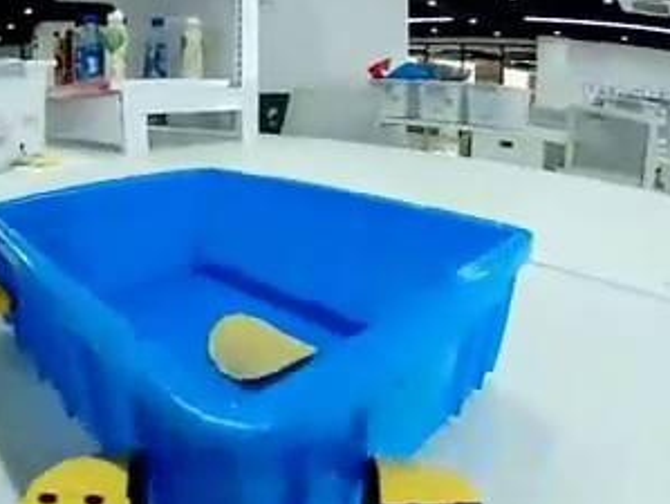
**Question:** Point (355, 68) closer than the blue box at (265, 341)?
A) No B) Yes
**Answer:** A

**Question:** Please identify which of point (550, 428) and point (458, 491) is nearest the camera.
A) point (550, 428) B) point (458, 491)
**Answer:** B

**Question:** Quick one: depth of point (209, 417)?
A) 37 mm B) 150 mm C) 74 mm
**Answer:** C

**Question:** How far back from the lens is point (202, 343)?
A) 227 mm B) 418 mm
**Answer:** A

**Question:** Point (491, 469): less than 80 mm from camera?
A) Yes B) No
**Answer:** B

